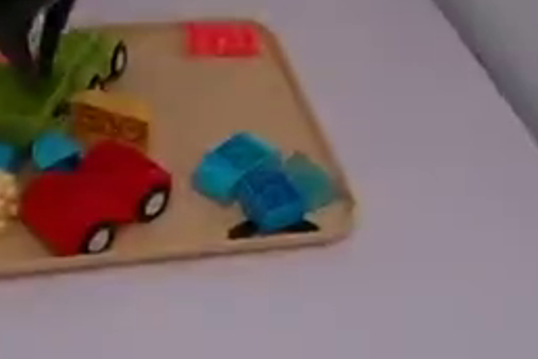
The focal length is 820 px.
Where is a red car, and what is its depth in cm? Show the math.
Position in the image: (74, 209)
Opposite edges: (38, 234), (152, 161)
Span in the image = √((152 - 38)² + (234 - 161)²) = 135 px
Actual span ≈ 9.1 cm
Distance from the camera = focal length · actual span / span in the image = 820 · 9.1 / 135 = 55.3 cm
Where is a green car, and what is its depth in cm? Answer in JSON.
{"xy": [5, 107], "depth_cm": 57.3}
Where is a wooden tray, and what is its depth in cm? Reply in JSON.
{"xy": [203, 97], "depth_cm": 65.7}
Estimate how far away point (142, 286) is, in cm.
50.6
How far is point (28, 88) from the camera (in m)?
0.593
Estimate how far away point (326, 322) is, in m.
0.489
